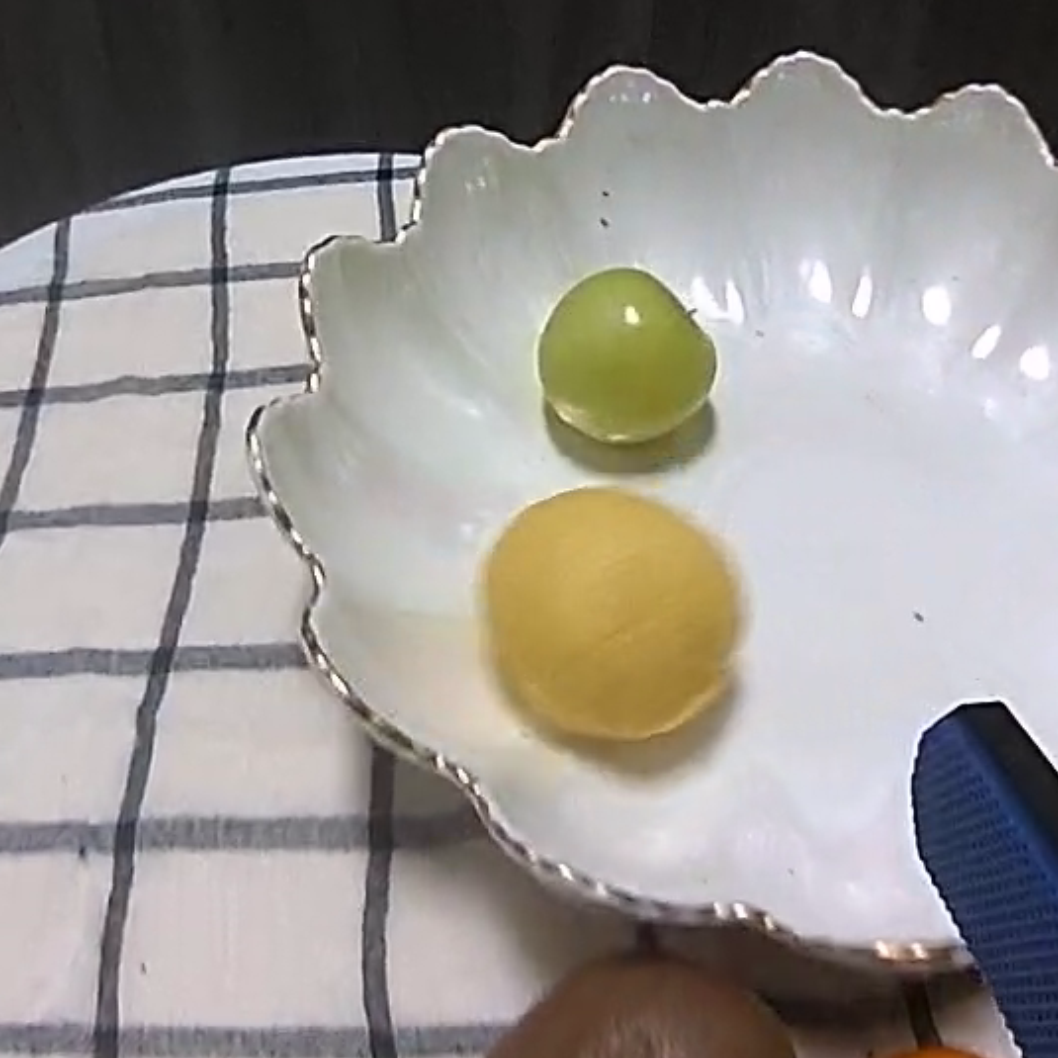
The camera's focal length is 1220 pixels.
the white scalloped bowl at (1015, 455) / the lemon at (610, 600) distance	15.8 centimeters.
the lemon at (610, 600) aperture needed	5.7 centimeters.
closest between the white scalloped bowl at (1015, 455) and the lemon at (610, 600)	The lemon.
